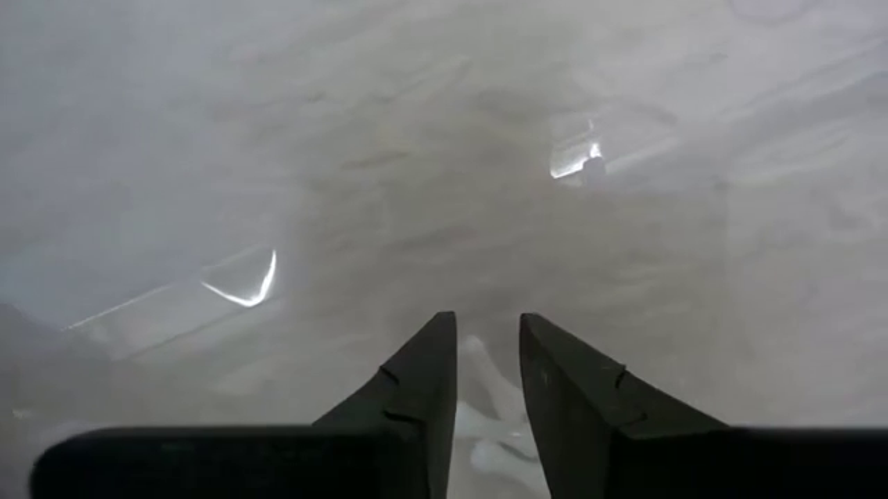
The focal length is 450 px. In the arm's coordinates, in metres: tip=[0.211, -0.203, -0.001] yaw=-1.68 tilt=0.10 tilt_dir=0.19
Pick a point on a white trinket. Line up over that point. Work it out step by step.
White trinket: pixel (502, 402)
Where the gripper would land: (488, 322)
Gap right in the picture ≈ 0.005 m
Gap up in the picture ≈ -0.024 m
Picture right, in the arm's axes = (cos(yaw), sin(yaw)) = (cos(-1.68), sin(-1.68)) = (-0.109, -0.994)
Picture up, in the arm's axes = (-sin(yaw), cos(yaw)) = (0.994, -0.109)
Move = gap right · picture right + gap up · picture up = 0.005 · (-0.109, -0.994) + (-0.024) · (0.994, -0.109) = (-0.024, -0.002) m
New position = tip + move = (0.211, -0.203) + (-0.024, -0.002) = (0.187, -0.205) m
Length of the move = √((-0.024)² + (-0.002)²) = 0.024 m
Lined up to begin with (within 0.02 m)? 0.024 ≥ 0.02, so no
